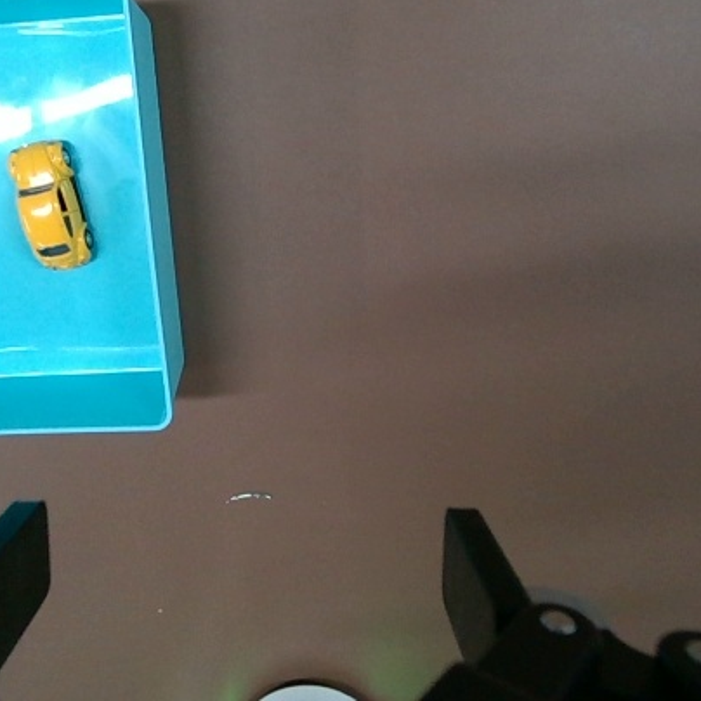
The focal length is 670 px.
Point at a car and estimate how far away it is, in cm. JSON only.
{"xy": [51, 210], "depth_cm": 52.7}
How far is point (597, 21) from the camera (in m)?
0.520
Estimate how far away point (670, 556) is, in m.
0.623
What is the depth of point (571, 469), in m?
0.605
